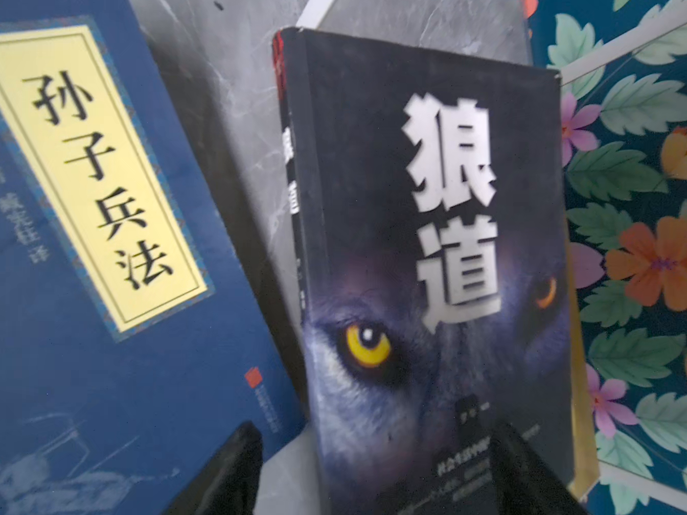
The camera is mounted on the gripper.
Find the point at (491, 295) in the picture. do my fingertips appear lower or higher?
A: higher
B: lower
B

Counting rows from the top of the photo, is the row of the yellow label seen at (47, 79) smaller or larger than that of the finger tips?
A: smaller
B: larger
A

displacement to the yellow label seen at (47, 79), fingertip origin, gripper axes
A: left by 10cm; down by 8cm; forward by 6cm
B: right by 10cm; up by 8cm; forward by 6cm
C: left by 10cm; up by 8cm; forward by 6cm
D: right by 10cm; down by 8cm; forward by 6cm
C

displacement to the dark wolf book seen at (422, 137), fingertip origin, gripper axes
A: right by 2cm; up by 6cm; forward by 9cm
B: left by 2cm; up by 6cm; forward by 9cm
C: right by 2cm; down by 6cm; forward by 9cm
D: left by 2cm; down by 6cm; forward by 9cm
A

